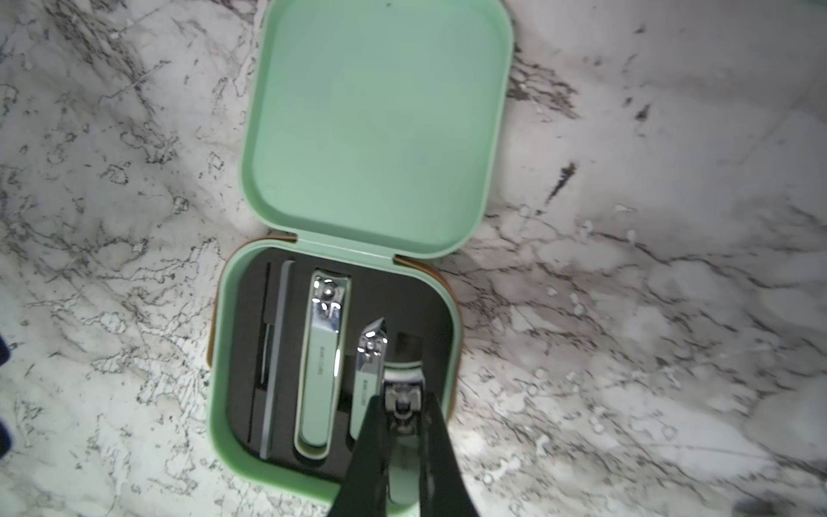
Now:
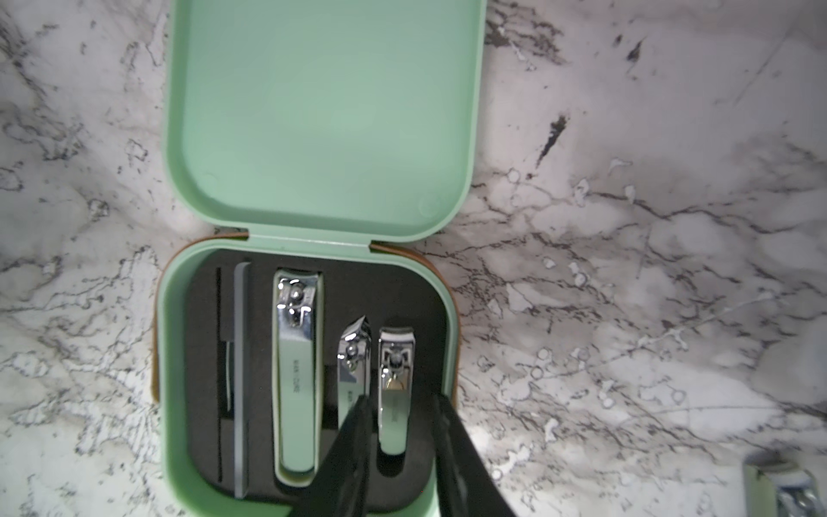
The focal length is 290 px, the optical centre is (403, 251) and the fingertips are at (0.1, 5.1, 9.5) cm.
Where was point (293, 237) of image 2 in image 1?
[331, 244]
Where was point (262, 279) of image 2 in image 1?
[302, 276]
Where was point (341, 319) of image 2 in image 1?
[363, 317]
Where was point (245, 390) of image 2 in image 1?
[278, 367]
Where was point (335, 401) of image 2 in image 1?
[351, 387]
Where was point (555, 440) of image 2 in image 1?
[545, 456]
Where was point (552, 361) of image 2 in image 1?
[547, 381]
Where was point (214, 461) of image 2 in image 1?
[245, 424]
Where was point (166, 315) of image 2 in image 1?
[224, 296]
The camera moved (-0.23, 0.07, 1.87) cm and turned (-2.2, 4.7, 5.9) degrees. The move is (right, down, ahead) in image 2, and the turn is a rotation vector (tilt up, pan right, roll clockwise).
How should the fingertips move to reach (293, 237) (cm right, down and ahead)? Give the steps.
Match in image 1: (331, 244)
Lens distortion: small
With the camera's turn undone = (331, 244) rotated by (2.2, -4.7, -5.9) degrees = (304, 241)
Disparity in x = 304 − 293 = 11 px
Pixels from centre = 304 − 403 = -99 px
Depth = (focal length × move right − pixels from centre × move ahead) / disparity = (290 × (-0.23) − (-99) × 1.87) / 11 = (-66.7 − (-185.13)) / 11 = 118.43 / 11 = 10.8 cm
Right of the camera = (x − centre x) × depth / focal length = (293 − 403) × 10.8 / 290 = -4.1 cm
Down from the camera = (y − centre y) × depth / focal length = (237 − 251) × 10.8 / 290 = -0.5 cm
From the fingertips = (right, down, depth) − fingertips = (-4.1, -0.5, 10.8) − (0.1, 5.1, 9.5) = (-4.2, -5.6, 1.3) cm
Between the fingers? no
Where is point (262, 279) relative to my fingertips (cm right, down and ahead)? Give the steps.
Match in image 1: (302, 276)
Lens distortion: small
With the camera's turn undone = (302, 276) rotated by (2.2, -4.7, -5.9) degrees = (278, 277)
Disparity in x = 278 − 262 = 16 px
Pixels from centre = 278 − 403 = -125 px
Depth = (focal length × move right − pixels from centre × move ahead) / disparity = (290 × (-0.23) − (-125) × 1.87) / 16 = (-66.7 − (-233.75)) / 16 = 167.05 / 16 = 10.4 cm
Right of the camera = (x − centre x) × depth / focal length = (262 − 403) × 10.4 / 290 = -5.1 cm
Down from the camera = (y − centre y) × depth / focal length = (279 − 251) × 10.4 / 290 = 1.0 cm
From the fingertips = (right, down, depth) − fingertips = (-5.1, 1.0, 10.4) − (0.1, 5.1, 9.5) = (-5.2, -4.1, 0.9) cm
Between the fingers? no
